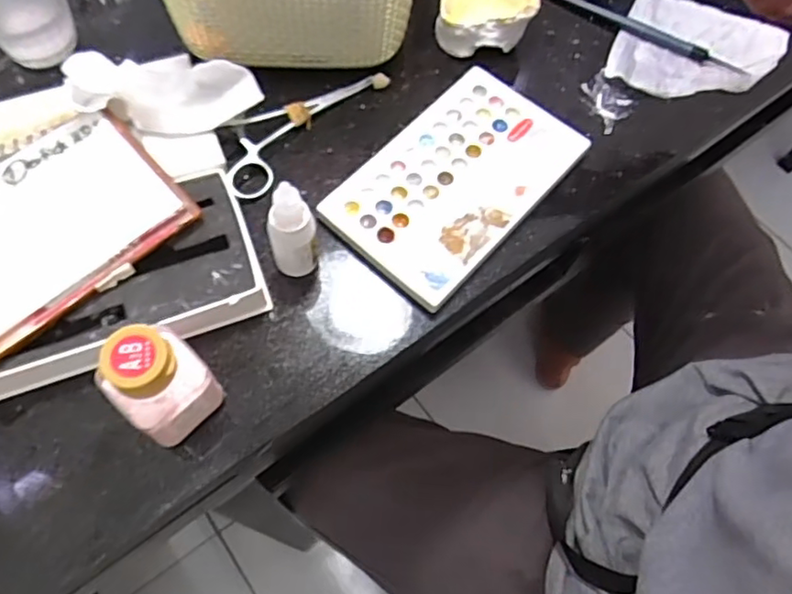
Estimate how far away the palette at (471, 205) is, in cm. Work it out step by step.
Opposite edges: (529, 98), (372, 266)
Physical size ≈ 14.2 cm
Apparent size = √((529 - 372)² + (266 - 98)²) = 230 px
Focal length ≈ 620 px
Distance = focal length · physical size / apparent size = 620 · 14.2 / 230 = 38.3 cm
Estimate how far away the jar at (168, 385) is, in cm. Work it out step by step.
Opposite edges: (112, 334), (198, 426)
Physical size ≈ 6.0 cm
Apparent size = √((198 - 112)² + (426 - 334)²) = 126 px
Distance = focal length · physical size / apparent size = 620 · 6.0 / 126 = 29.5 cm
